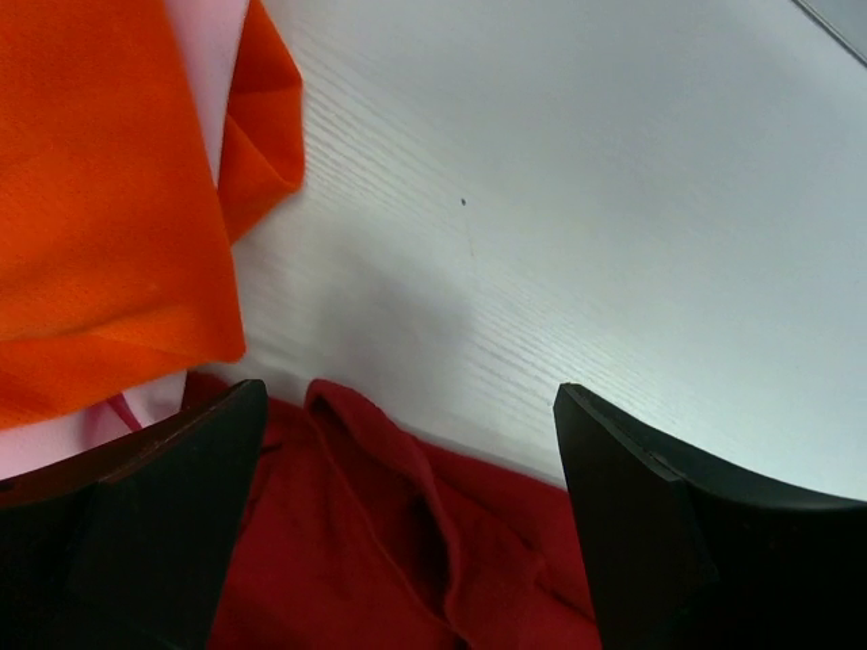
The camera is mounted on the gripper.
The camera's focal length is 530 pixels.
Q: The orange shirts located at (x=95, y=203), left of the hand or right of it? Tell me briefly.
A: Left, I think.
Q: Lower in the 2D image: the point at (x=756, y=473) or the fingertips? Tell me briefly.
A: In the 2D image, the point at (x=756, y=473) appears lower than the fingertips.
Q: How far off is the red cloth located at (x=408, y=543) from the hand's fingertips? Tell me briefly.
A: Estimated at 3.2 in.
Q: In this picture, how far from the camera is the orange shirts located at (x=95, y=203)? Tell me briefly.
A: The orange shirts located at (x=95, y=203) sits about 4.0 in away.
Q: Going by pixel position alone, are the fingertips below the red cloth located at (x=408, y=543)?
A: No.
